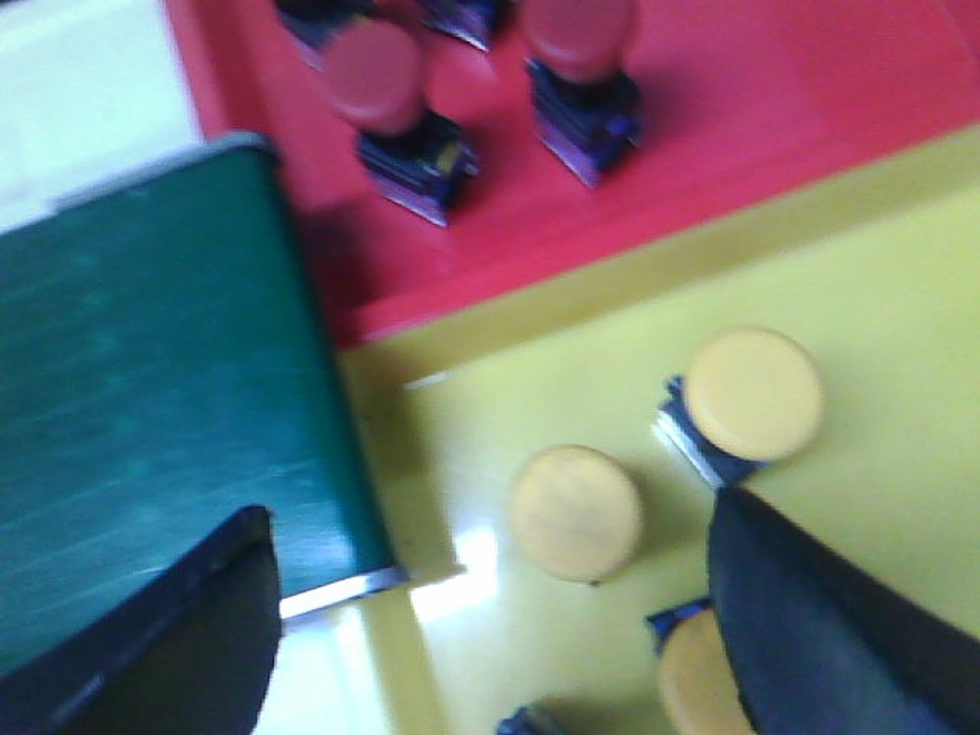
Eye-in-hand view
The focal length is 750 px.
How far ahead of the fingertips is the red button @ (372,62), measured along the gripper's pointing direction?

Around 17.6 centimetres to go.

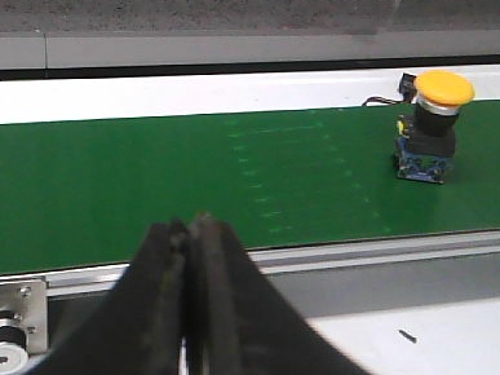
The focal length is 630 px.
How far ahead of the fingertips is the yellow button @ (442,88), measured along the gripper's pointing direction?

Around 32.5 centimetres to go.

